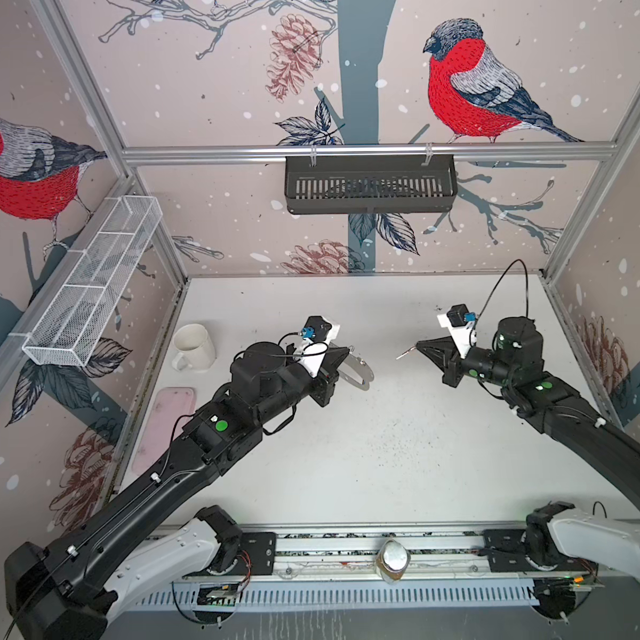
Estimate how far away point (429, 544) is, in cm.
77.2
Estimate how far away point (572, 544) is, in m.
0.60
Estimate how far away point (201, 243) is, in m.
1.22
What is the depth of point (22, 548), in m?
0.41
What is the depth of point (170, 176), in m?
1.04
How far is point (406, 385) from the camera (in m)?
0.99
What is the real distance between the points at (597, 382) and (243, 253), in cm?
109.2
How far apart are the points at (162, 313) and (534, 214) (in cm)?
116.6
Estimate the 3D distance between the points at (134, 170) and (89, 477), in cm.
73.7
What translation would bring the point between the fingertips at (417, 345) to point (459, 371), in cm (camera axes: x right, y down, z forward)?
6.3, 4.1, -7.2
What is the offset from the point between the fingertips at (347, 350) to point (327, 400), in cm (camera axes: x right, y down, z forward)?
-3.3, 7.3, -7.0
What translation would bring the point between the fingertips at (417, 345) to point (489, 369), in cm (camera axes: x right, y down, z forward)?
10.9, 3.3, -9.6
